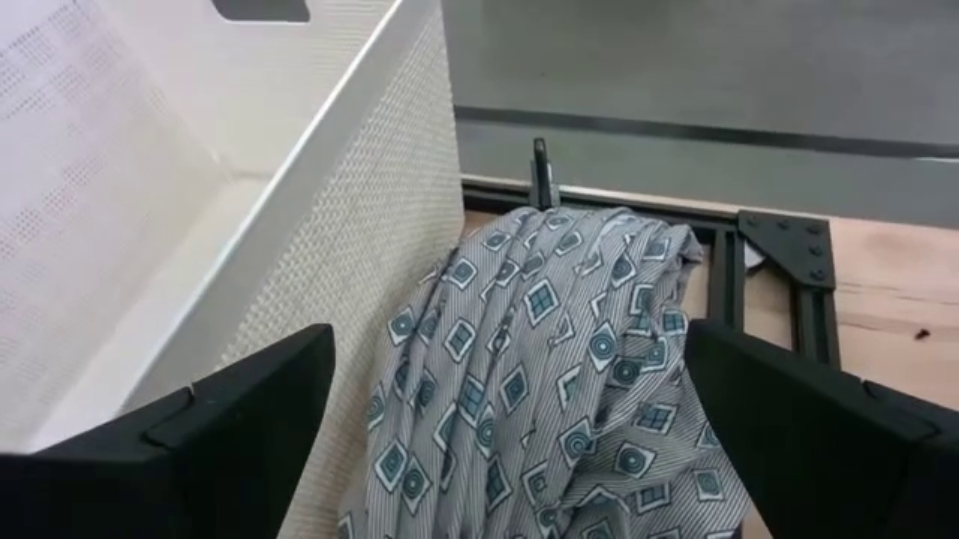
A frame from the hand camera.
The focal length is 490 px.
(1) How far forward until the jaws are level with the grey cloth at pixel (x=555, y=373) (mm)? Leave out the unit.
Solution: 96
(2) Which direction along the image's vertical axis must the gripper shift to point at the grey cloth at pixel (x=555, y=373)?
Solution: down
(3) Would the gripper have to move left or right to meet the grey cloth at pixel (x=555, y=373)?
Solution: right
